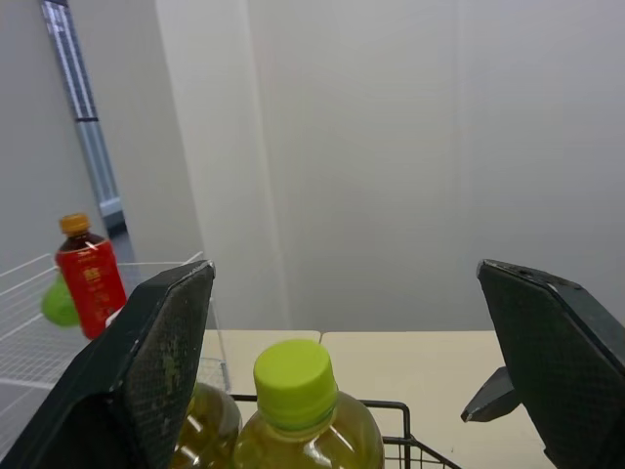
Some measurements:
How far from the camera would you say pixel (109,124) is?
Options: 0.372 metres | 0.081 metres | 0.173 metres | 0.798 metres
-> 0.798 metres
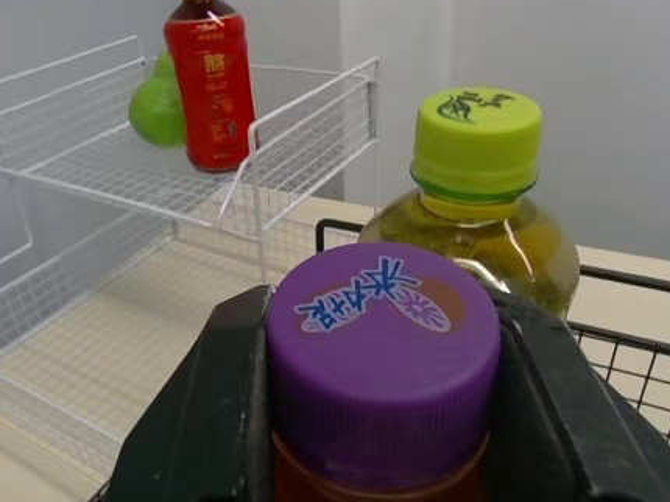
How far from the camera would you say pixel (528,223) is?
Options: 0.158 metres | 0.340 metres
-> 0.158 metres
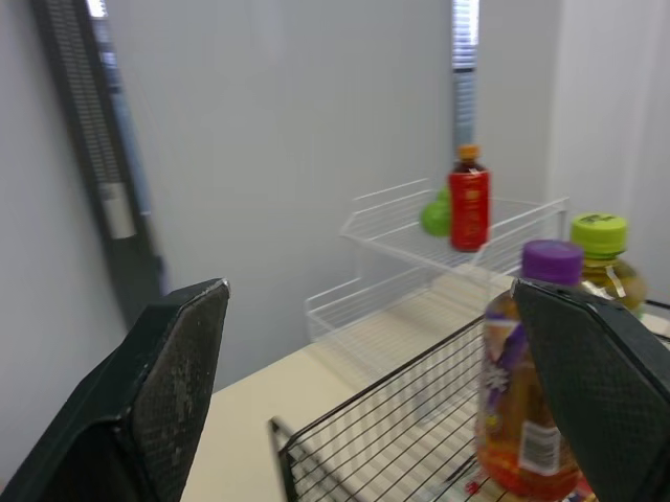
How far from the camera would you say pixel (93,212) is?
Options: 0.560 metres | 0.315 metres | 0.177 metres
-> 0.560 metres
